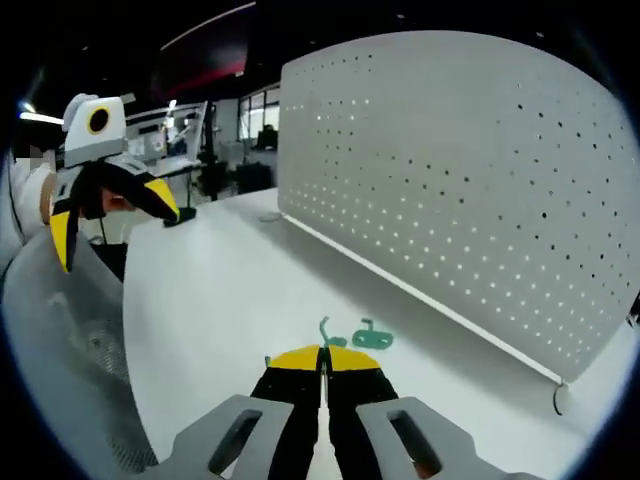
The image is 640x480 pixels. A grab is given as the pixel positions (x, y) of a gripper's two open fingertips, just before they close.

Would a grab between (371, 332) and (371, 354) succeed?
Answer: Yes

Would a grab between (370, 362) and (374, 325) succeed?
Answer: Yes

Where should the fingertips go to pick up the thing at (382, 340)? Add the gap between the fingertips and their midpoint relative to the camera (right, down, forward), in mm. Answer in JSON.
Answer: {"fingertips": [[339, 340], [401, 343]], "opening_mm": 70, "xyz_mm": [52, 104, 212]}

